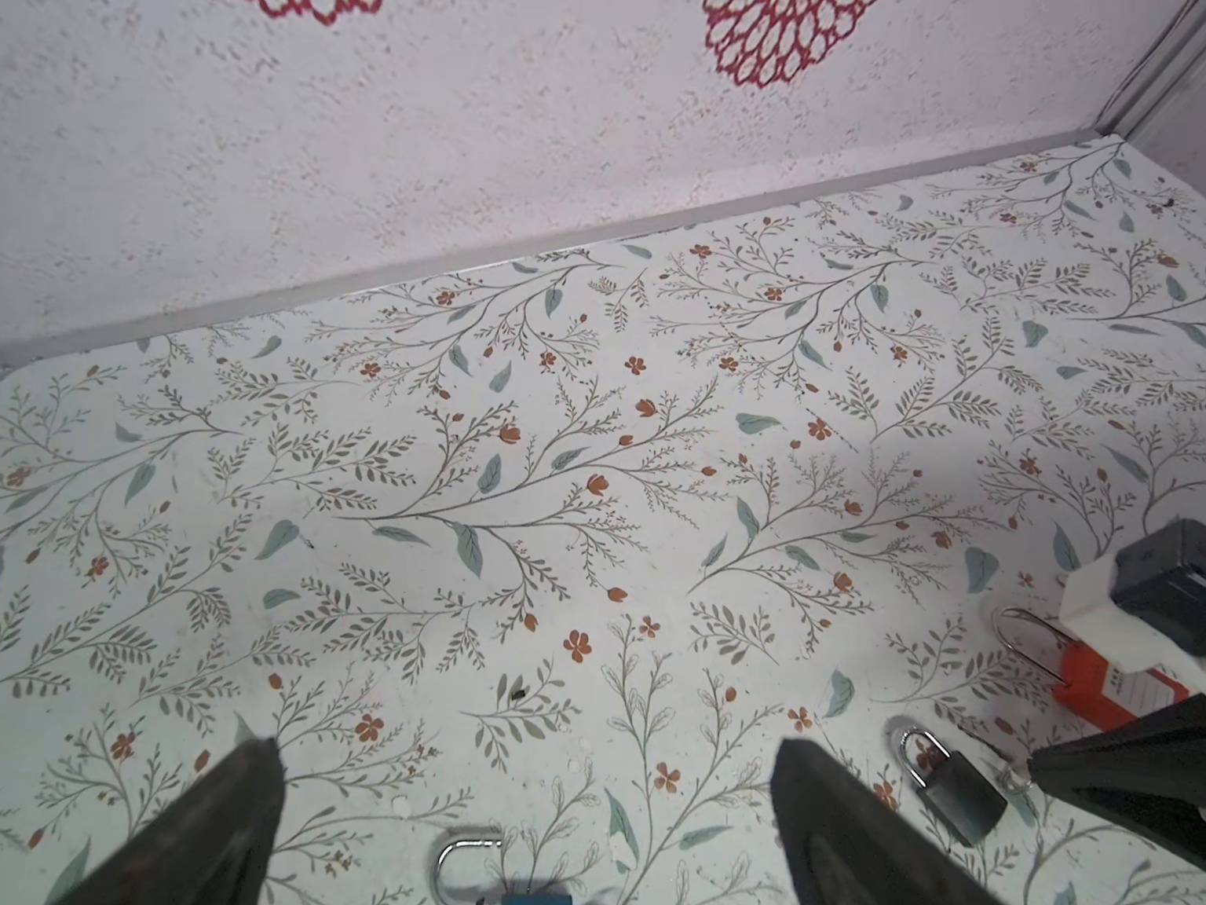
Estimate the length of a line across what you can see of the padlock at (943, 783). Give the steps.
Physical span: about 3.3 cm
Endpoints: (923, 802), (969, 760)
Span in the image = sqrt((969 - 923)^2 + (802 - 760)^2) = 62 px
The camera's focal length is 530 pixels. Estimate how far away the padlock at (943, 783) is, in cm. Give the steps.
Depth = focal length * physical span / span in the image = 530 * 3.3 / 62 = 28.2 cm
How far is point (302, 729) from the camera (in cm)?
30.0
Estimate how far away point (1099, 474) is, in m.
0.37
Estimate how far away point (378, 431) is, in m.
0.40
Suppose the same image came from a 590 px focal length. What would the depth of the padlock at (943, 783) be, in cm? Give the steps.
Depth = focal length * physical span / span in the image = 590 * 3.3 / 62 = 31.4 cm
